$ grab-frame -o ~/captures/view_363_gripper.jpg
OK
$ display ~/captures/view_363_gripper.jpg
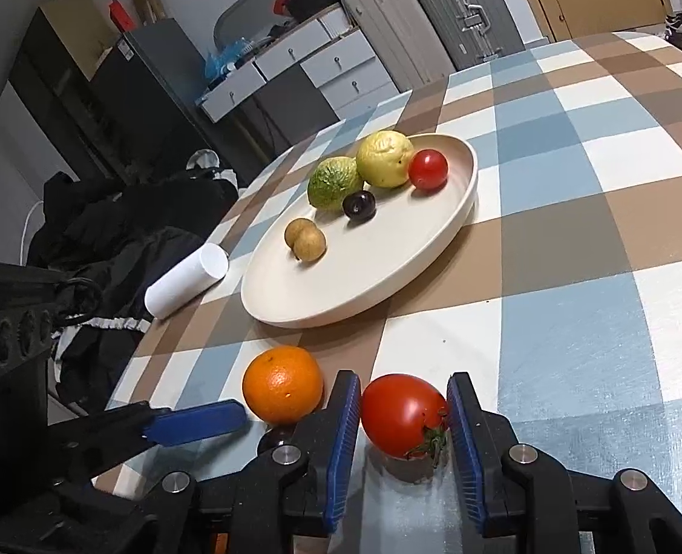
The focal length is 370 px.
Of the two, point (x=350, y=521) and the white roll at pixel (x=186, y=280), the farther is the white roll at pixel (x=186, y=280).
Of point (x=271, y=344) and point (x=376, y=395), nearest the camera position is point (x=376, y=395).
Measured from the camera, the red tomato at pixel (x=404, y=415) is 11.7 centimetres away.
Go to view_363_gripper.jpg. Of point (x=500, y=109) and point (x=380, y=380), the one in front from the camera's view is point (x=380, y=380).
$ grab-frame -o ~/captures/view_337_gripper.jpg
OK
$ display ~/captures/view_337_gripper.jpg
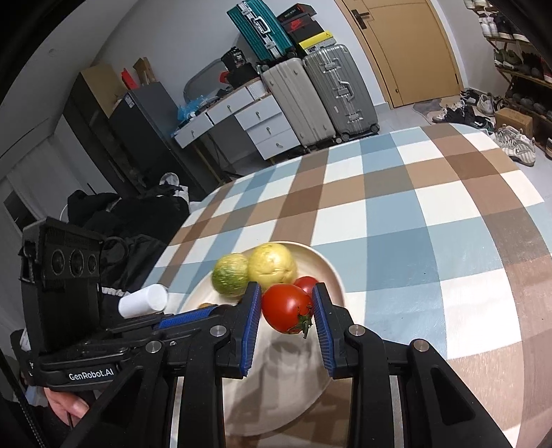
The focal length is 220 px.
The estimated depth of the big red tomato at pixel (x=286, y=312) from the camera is 11.7 centimetres.
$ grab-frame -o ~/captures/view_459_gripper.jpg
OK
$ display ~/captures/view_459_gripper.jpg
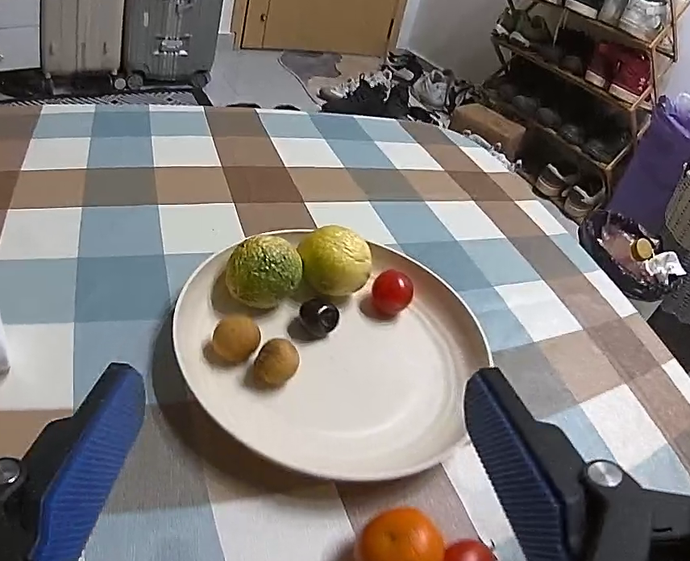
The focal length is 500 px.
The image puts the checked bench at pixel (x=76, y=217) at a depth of 35.4 centimetres.
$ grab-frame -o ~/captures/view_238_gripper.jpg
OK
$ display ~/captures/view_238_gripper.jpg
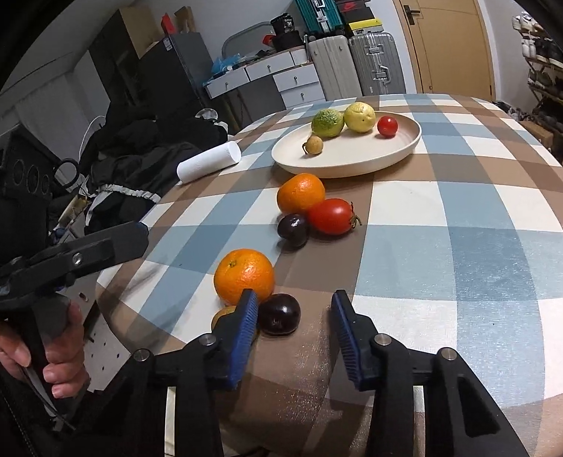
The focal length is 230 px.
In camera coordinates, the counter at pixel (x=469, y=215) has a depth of 13.9 centimetres.
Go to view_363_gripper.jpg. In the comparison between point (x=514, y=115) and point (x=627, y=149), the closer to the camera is point (x=627, y=149).
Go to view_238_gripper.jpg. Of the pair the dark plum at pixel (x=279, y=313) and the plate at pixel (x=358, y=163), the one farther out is the plate.
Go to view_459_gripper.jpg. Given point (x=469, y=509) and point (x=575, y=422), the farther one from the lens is point (x=575, y=422).
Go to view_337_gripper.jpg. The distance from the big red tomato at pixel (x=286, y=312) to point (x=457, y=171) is 27.2 centimetres.
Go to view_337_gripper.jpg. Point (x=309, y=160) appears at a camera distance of 43.8 centimetres.
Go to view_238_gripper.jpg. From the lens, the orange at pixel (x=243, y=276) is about 13.6 centimetres away.
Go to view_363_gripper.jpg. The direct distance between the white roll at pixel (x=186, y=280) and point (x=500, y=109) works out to 38.3 centimetres.
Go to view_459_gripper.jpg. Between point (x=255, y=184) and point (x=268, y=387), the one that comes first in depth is point (x=268, y=387).
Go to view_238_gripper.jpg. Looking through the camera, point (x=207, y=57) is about 186.2 centimetres away.
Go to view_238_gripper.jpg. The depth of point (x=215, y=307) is 16.5 centimetres.
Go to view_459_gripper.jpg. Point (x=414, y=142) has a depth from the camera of 62.0 centimetres.
